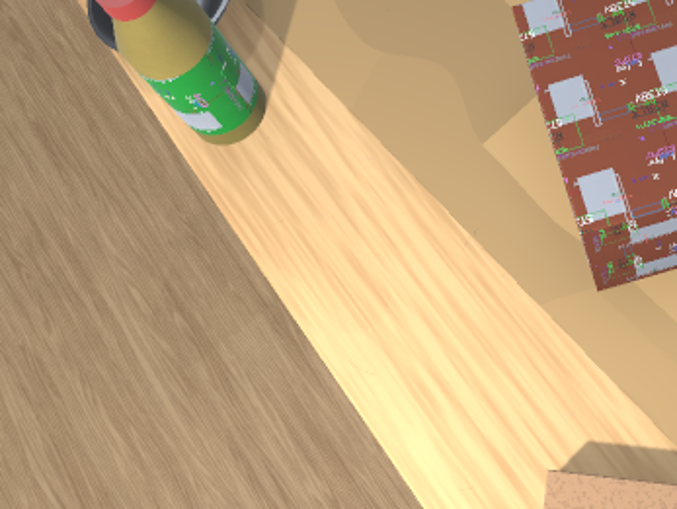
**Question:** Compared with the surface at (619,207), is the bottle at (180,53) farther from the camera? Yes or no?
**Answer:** yes

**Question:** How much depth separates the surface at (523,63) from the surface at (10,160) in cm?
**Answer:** 89.4 centimetres

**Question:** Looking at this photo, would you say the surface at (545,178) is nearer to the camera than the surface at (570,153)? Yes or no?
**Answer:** no

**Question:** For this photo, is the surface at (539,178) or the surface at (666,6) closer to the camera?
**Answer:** the surface at (666,6)

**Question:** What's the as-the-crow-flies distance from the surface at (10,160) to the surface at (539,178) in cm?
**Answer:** 107.4 centimetres

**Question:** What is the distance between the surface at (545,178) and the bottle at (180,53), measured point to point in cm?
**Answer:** 21.0 centimetres

